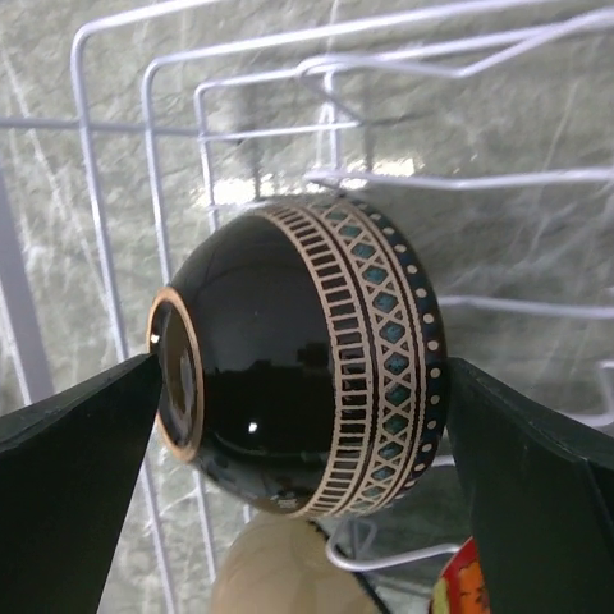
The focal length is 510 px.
### From this photo, how wide is the dark patterned bowl near (296, 333), in mm? Leave out the unit.
78

### From this vantage point, how far off is the beige bowl near (275, 569), in mm? Leave out the unit.
179

### Determine the distance from the dark patterned bowl near (296, 333) to the beige bowl near (275, 569). Give it in mm. Leave out the unit.
104

